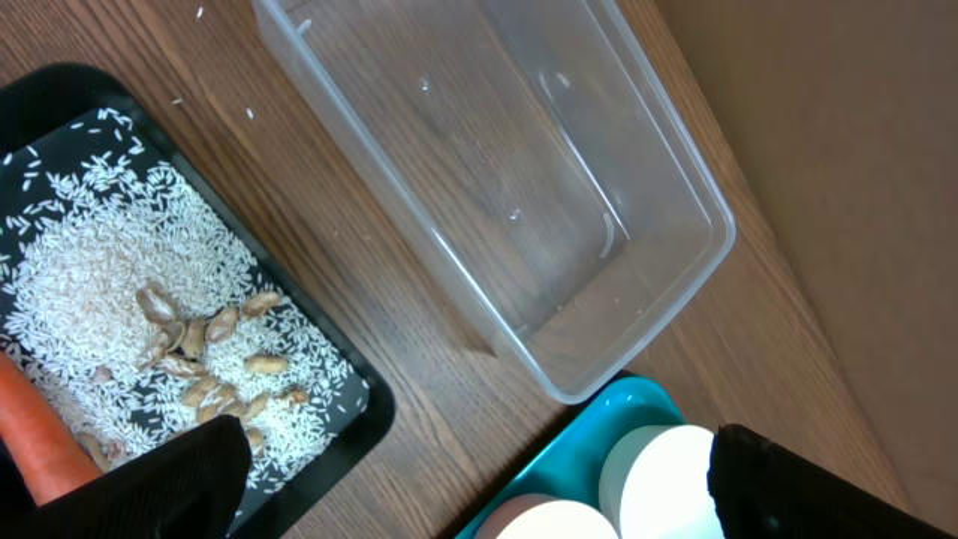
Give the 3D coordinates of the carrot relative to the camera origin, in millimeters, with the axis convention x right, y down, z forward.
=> (-220, 104, 251)
